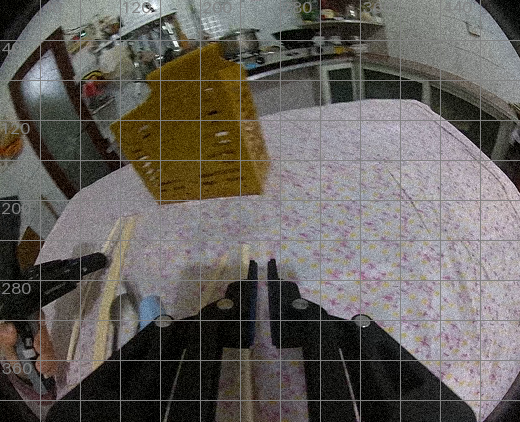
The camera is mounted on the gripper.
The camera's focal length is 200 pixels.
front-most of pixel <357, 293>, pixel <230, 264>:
Pixel <357, 293>.
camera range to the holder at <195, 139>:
17.5 centimeters.
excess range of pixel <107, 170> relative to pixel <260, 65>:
39.4 centimeters.
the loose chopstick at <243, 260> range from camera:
16.0 centimeters.
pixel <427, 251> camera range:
11.5 centimeters.
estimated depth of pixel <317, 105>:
113.8 centimeters.
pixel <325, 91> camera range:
103.1 centimeters.
